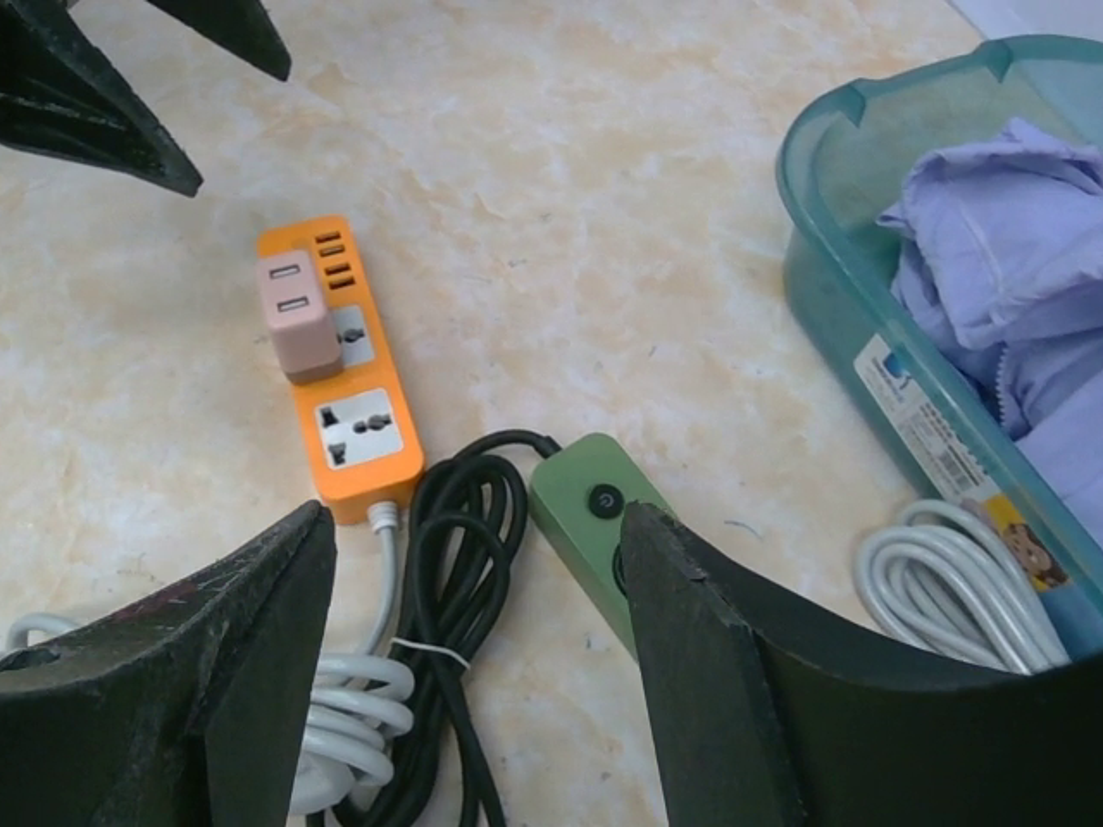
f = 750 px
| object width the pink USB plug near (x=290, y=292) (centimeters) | 2.4 |
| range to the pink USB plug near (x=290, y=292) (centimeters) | 31.1 |
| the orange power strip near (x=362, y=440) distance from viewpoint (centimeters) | 33.1 |
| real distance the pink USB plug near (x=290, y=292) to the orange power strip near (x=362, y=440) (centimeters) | 7.1 |
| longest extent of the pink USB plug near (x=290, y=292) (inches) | 2.2 |
